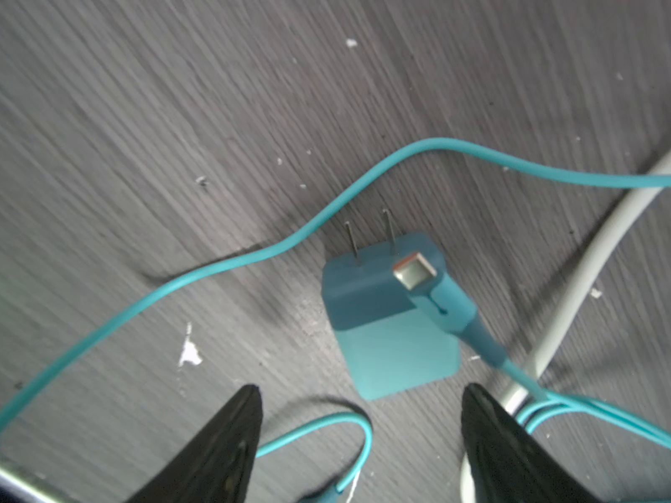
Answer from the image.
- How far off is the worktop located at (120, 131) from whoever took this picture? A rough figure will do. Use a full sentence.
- Seen from the camera, the worktop located at (120, 131) lies at a depth of 9 centimetres.
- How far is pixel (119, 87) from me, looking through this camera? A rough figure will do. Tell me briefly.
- The camera depth at pixel (119, 87) is 9 centimetres.
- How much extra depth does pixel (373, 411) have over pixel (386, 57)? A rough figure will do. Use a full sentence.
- Seen from the camera, pixel (373, 411) lies further off than pixel (386, 57) by about 5 centimetres.
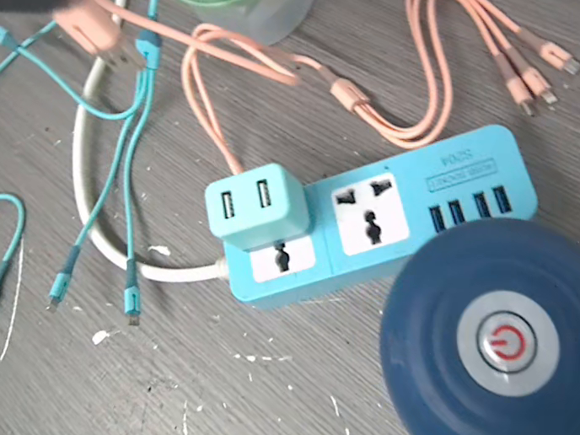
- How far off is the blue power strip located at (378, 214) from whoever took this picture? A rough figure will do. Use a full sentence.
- Seen from the camera, the blue power strip located at (378, 214) lies at a depth of 28 centimetres.
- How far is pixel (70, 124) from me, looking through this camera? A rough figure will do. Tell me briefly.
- The camera depth at pixel (70, 124) is 41 centimetres.
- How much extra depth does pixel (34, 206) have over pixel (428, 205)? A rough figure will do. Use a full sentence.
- Seen from the camera, pixel (34, 206) lies further off than pixel (428, 205) by about 12 centimetres.
